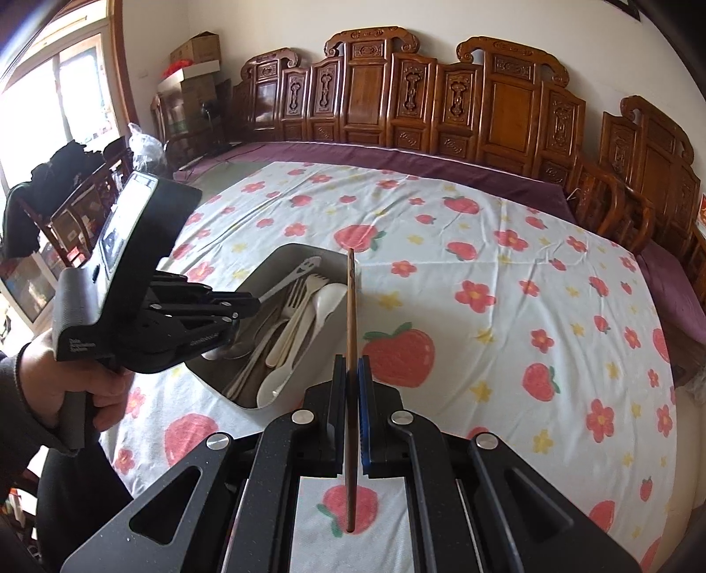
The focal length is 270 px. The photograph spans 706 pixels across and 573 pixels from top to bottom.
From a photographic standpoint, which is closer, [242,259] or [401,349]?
[401,349]

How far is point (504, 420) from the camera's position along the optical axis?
0.715ft

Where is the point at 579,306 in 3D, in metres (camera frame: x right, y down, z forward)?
(0.344, 0.014, 0.303)

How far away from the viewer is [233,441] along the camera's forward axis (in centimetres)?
6.5

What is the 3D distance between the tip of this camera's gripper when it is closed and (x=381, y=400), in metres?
0.04

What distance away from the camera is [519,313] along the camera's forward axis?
30.6 centimetres

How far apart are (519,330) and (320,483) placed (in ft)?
0.92

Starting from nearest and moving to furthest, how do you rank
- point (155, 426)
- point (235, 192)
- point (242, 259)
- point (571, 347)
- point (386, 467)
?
point (386, 467) → point (155, 426) → point (571, 347) → point (242, 259) → point (235, 192)

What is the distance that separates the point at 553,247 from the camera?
1.318ft

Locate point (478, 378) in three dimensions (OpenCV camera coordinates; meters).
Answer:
(0.133, 0.085, 0.254)

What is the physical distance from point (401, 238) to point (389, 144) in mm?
978

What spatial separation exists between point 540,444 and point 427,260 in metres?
0.29

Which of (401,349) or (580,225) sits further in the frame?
(580,225)

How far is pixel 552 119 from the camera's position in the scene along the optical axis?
0.71m

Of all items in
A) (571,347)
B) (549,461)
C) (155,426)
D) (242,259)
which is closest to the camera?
(549,461)

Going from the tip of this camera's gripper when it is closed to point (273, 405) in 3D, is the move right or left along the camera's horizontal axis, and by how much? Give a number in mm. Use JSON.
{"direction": "left", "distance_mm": 64}

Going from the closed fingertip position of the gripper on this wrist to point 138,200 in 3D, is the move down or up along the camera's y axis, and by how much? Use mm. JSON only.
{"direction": "up", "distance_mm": 86}

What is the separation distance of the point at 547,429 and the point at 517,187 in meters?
0.93

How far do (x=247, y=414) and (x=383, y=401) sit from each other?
168 mm

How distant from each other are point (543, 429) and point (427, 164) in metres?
1.01

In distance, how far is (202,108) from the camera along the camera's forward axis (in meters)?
1.21

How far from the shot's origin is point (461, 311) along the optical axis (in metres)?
0.32

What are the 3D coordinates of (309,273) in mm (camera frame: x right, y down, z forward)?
(-55, -32, 353)

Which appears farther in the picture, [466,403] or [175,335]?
[466,403]

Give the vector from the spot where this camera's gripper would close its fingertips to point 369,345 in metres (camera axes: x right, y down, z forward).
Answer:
(0.019, 0.016, 0.165)

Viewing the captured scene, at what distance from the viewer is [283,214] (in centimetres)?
50.8

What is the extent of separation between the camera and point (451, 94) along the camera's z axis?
0.89 metres
